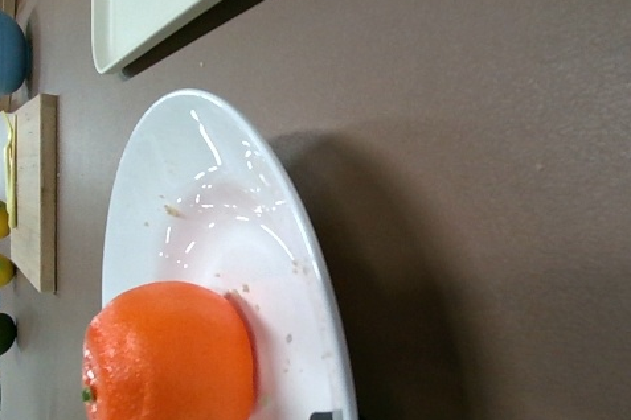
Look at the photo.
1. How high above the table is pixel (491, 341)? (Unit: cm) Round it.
Relative to the table, the height of pixel (491, 341) is 0 cm.
